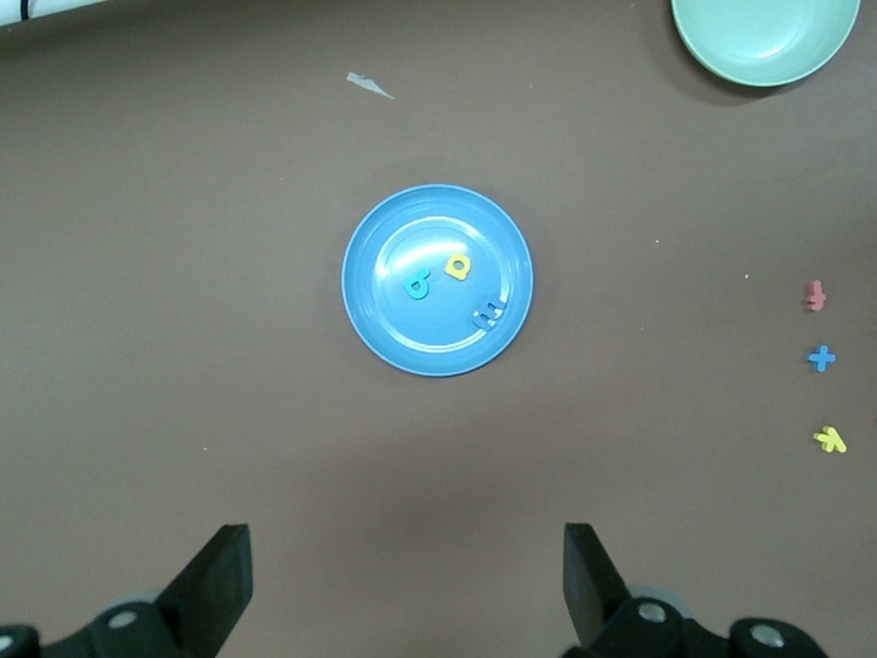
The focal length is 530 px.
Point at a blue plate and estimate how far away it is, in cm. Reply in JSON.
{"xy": [436, 274], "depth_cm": 56.5}
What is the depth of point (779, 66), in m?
0.56
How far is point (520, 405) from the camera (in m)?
0.58
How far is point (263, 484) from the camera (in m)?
0.58
